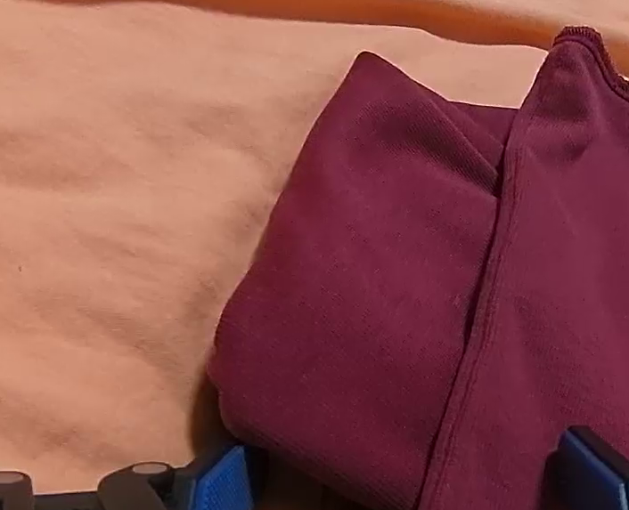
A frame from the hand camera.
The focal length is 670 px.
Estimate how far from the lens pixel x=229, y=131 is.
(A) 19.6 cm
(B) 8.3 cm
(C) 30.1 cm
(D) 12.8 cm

(A)

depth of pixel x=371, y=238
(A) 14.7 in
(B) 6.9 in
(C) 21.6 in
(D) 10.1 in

(B)

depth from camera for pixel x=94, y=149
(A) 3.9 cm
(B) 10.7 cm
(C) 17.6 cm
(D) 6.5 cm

(C)

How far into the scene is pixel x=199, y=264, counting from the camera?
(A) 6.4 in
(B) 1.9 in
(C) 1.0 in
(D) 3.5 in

(A)

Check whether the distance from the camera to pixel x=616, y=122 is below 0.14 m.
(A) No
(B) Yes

(A)

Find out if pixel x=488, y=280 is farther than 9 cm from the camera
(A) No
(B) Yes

(B)

